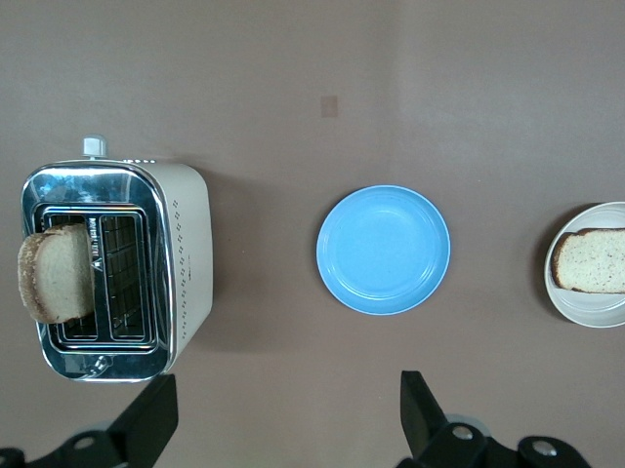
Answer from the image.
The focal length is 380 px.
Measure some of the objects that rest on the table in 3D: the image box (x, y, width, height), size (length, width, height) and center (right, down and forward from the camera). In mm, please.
1. blue plate: [316, 185, 134, 130], [194, 192, 18], [106, 25, 573] mm

